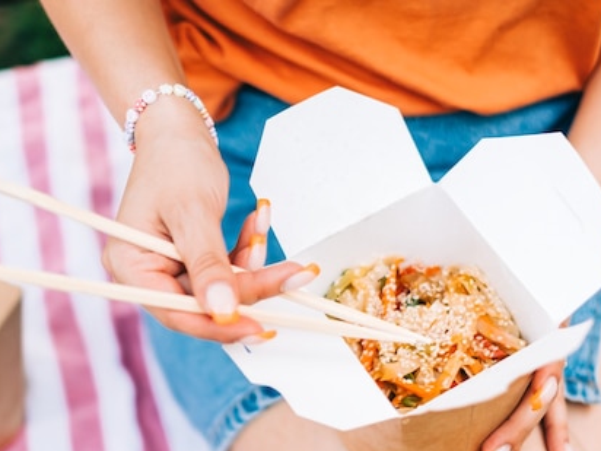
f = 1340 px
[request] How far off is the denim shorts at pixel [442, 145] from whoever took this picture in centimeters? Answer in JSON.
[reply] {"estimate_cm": 76.2}
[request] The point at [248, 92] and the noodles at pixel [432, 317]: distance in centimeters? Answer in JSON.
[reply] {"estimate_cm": 20.7}
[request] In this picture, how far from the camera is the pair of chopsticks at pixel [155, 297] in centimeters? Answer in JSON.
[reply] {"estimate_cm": 56.6}
